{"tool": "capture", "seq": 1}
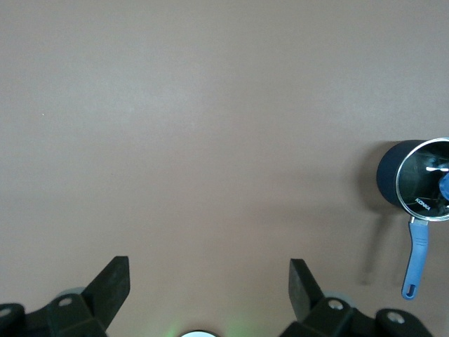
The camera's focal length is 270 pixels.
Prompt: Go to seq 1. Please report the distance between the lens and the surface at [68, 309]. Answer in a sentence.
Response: Seen from the camera, the surface at [68, 309] lies at a depth of 3.9 inches.

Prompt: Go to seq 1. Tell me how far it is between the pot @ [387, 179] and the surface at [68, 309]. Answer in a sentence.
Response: The 3D distance between the pot @ [387, 179] and the surface at [68, 309] comes to 24.7 inches.

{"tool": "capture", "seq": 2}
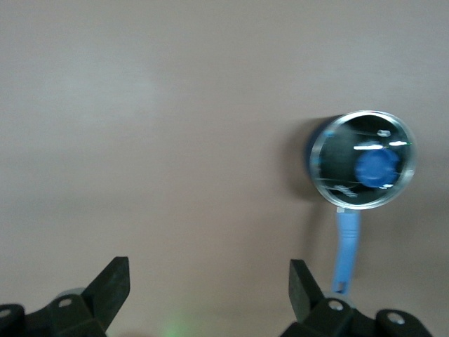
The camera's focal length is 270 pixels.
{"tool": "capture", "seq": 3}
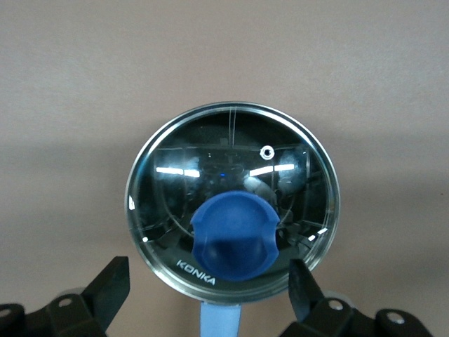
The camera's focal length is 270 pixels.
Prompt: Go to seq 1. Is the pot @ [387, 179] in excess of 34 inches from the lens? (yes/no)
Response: No

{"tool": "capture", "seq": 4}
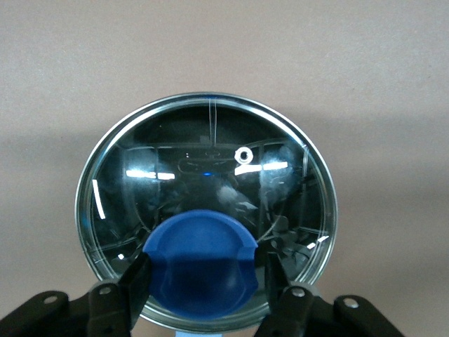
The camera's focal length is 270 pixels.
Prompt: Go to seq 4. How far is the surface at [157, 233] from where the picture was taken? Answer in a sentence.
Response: Looking through the camera, the surface at [157, 233] is about 5.5 inches away.

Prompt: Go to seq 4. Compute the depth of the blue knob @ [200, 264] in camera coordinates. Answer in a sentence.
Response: The blue knob @ [200, 264] lies at roughly 5.6 inches from the camera.

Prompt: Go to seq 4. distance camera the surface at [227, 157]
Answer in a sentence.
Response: The surface at [227, 157] is at a depth of 7.9 inches.

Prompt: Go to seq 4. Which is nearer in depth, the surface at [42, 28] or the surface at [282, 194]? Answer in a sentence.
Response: Between the surface at [282, 194] and the surface at [42, 28], the nearer to the camera turns out to be the surface at [282, 194].

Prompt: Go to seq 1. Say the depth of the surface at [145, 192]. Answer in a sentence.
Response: The camera depth at the surface at [145, 192] is 25.3 inches.

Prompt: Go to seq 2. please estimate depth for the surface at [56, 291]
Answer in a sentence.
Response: The camera sees the surface at [56, 291] at a depth of 24.0 inches.

